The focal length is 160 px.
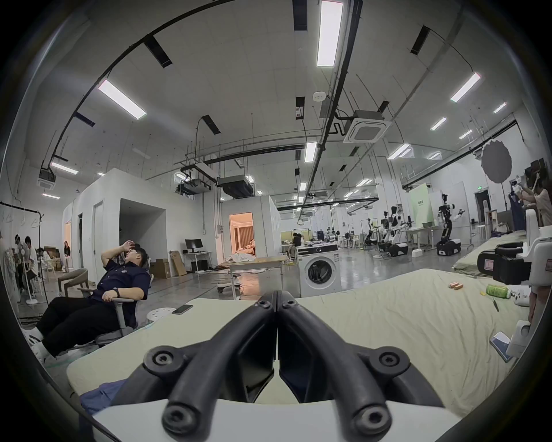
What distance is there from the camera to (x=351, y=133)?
11.027 ft

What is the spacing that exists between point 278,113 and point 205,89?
270.3 centimetres

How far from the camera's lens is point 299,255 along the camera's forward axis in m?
2.24

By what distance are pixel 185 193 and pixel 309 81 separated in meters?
6.47

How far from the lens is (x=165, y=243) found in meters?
4.75

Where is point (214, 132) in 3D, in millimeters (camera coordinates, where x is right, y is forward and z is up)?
(-2460, 5619, 3546)

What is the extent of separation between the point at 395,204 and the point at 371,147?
2.79m

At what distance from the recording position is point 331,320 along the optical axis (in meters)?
0.68

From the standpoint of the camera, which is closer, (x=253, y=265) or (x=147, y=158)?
(x=253, y=265)

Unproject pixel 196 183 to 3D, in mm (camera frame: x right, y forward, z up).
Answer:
(-3182, 5919, 1517)

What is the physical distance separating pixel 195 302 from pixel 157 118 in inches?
246.21

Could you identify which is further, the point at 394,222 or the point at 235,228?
the point at 235,228

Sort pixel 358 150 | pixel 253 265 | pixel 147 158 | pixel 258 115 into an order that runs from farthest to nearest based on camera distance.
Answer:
pixel 358 150
pixel 147 158
pixel 258 115
pixel 253 265

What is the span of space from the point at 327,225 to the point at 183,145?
819.8cm

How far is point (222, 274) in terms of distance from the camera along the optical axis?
5.21 meters

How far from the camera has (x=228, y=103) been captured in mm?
4240

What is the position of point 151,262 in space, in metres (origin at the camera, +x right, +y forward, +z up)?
(-4.498, 4.610, -1.491)

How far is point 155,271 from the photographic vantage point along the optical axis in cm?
445.7

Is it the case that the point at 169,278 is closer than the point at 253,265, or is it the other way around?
the point at 253,265

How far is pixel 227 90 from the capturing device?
12.157ft

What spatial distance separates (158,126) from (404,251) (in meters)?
9.44

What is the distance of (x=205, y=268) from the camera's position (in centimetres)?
588.8

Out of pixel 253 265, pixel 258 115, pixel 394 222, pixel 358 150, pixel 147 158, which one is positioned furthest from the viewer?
pixel 358 150
